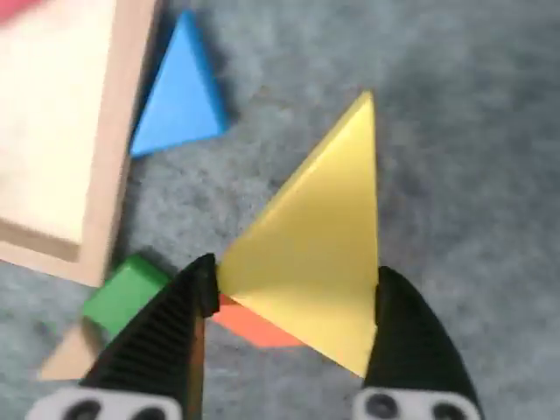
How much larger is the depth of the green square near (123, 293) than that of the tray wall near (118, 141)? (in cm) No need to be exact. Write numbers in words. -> three centimetres
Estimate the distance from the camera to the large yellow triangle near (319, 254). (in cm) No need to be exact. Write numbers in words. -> twelve centimetres
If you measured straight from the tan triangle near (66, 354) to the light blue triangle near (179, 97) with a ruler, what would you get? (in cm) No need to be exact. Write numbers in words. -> fourteen centimetres
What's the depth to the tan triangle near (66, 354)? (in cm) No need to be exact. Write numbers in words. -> eighteen centimetres
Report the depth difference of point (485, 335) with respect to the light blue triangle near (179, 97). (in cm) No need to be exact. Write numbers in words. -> five centimetres
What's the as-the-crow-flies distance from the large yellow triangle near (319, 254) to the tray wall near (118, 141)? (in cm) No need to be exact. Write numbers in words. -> seven centimetres
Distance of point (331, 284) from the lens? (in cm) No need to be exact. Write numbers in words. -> twelve centimetres
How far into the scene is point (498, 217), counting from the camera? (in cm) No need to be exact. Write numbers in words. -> fifteen centimetres
